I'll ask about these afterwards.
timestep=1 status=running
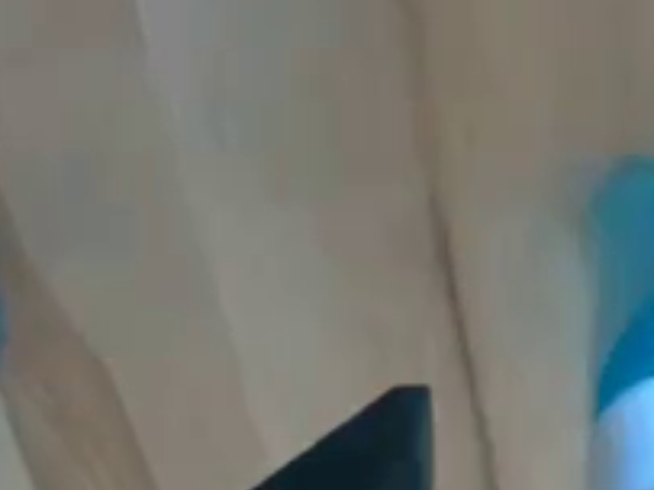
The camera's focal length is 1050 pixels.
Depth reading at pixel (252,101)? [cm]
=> 17.9
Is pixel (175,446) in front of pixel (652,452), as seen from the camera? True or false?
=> false
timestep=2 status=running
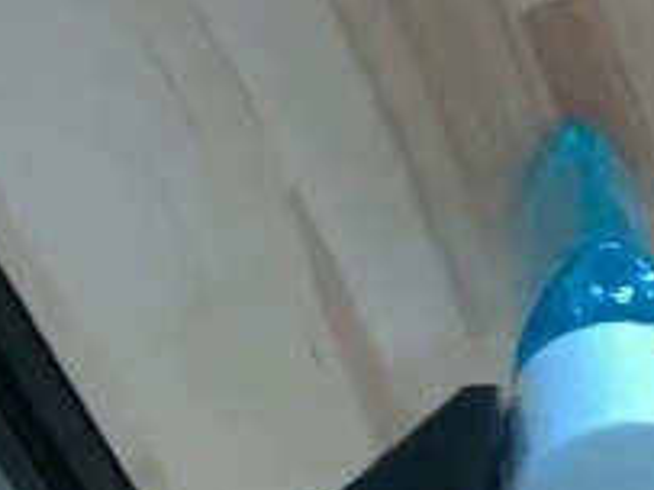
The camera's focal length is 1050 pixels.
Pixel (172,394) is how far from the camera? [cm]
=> 19.7
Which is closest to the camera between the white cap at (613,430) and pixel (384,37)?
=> white cap at (613,430)
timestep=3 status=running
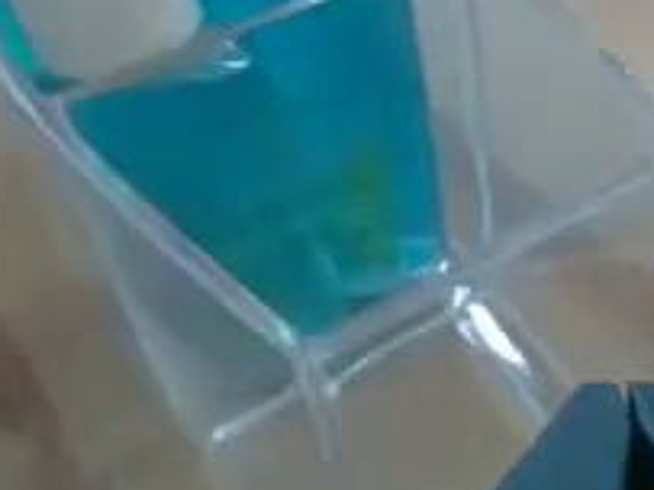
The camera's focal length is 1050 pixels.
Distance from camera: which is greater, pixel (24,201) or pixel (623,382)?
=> pixel (24,201)
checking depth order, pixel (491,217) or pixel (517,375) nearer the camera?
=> pixel (517,375)
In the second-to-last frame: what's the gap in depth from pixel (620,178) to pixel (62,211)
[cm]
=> 2.7
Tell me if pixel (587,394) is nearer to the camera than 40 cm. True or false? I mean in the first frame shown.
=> true
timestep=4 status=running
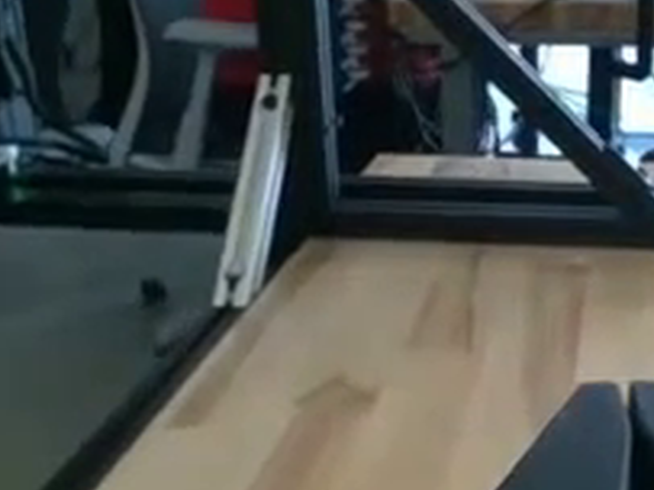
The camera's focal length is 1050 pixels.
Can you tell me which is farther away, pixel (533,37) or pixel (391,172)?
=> pixel (533,37)
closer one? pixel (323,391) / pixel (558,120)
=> pixel (323,391)
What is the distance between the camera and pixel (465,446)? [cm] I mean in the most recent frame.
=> 44.2
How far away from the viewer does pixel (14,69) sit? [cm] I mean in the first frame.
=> 18.7
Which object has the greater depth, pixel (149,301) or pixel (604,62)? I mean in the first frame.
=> pixel (149,301)
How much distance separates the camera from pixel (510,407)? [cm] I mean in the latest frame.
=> 47.0
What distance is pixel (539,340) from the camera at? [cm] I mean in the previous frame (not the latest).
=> 20.5
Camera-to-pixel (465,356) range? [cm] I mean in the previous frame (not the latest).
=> 20.5
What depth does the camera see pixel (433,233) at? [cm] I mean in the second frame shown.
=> 17.7
